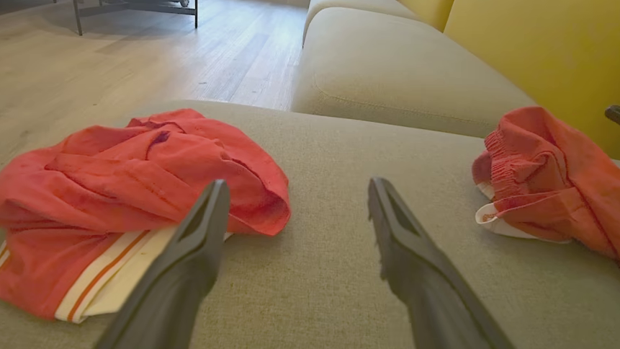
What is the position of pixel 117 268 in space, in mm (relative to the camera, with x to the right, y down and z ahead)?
(-128, 62, 234)

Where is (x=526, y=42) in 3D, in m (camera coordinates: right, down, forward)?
(0.564, -0.343, 0.897)

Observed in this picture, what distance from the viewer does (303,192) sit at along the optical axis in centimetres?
33.6

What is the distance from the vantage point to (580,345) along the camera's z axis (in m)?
0.255

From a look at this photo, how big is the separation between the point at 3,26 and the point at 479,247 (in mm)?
2213

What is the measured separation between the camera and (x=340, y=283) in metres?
0.263

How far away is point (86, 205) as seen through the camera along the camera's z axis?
0.832 ft

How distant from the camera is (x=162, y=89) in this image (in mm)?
1262

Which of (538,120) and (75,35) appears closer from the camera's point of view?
(538,120)

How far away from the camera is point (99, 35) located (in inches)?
64.52

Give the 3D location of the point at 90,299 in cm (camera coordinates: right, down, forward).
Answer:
(-13.5, 7.7, 21.9)

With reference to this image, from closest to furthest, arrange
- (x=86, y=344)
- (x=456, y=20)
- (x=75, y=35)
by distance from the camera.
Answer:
(x=86, y=344) < (x=456, y=20) < (x=75, y=35)

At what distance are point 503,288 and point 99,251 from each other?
29.5cm

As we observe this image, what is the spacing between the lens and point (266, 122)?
0.442 metres

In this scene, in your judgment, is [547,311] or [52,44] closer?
[547,311]

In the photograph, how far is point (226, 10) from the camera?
7.971 ft

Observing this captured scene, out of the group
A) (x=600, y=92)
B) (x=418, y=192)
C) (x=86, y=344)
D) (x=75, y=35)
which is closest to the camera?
(x=86, y=344)

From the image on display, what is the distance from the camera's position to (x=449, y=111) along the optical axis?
2.369ft

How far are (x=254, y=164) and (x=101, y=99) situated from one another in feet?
3.541

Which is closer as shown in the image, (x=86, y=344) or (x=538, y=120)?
(x=86, y=344)

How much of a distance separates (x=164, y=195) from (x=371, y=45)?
832 mm

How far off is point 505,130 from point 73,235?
36.1 centimetres

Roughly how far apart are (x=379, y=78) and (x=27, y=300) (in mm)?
673
